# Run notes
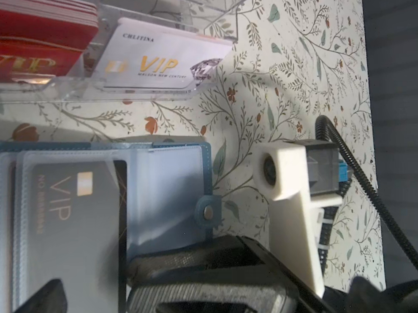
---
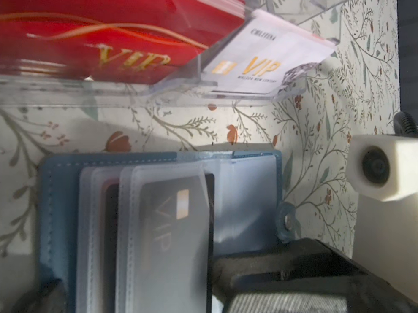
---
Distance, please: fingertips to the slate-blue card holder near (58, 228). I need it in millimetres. 54 mm
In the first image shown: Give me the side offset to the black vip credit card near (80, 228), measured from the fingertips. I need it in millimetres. left by 64 mm
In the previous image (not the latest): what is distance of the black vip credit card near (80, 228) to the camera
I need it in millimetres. 149 mm
